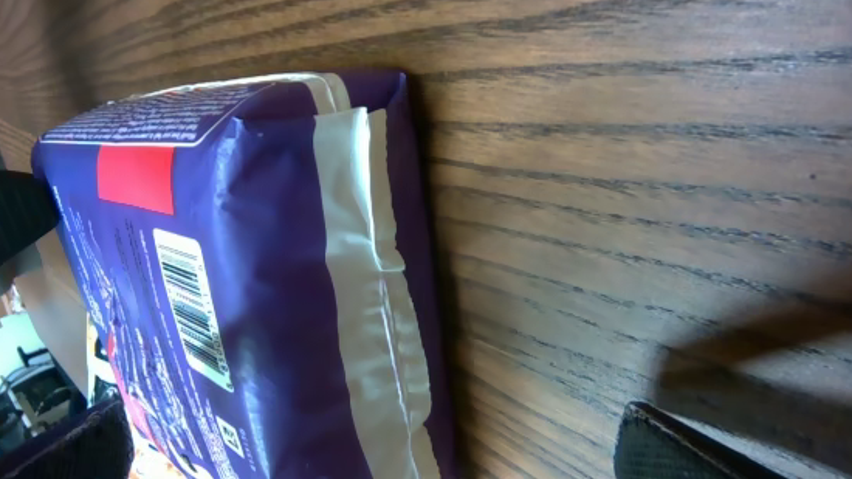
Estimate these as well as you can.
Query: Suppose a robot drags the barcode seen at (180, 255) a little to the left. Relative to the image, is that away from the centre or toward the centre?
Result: away from the centre
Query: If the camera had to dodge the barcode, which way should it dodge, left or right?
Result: right
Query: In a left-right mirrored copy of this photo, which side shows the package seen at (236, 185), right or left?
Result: right
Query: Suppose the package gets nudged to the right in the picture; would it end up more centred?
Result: yes
